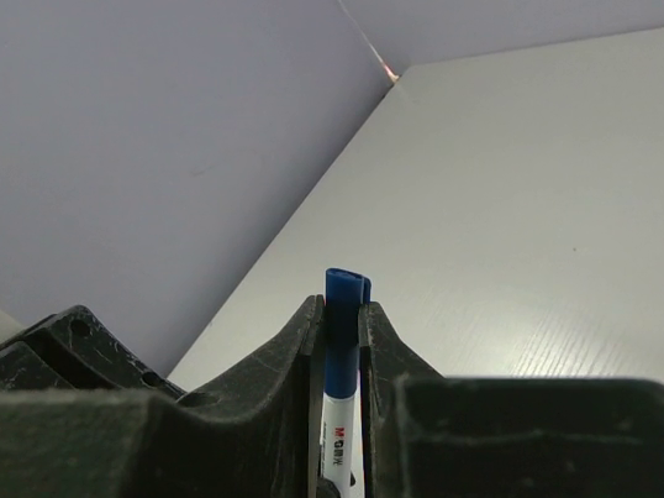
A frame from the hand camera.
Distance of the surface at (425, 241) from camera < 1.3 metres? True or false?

true

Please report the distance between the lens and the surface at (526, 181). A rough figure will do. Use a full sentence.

The surface at (526, 181) lies at roughly 0.52 metres from the camera.

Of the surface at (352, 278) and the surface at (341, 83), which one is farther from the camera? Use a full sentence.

Ranking the surface at (341, 83) and the surface at (352, 278) by depth, the farther comes out as the surface at (341, 83).

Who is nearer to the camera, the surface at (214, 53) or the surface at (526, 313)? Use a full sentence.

Measured from the camera, the closer of the surface at (214, 53) and the surface at (526, 313) is the surface at (526, 313).

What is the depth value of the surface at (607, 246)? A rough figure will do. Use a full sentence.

The range from the camera to the surface at (607, 246) is 0.41 metres.

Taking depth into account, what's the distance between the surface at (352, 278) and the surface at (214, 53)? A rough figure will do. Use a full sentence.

The distance from the surface at (352, 278) to the surface at (214, 53) is 0.68 metres.

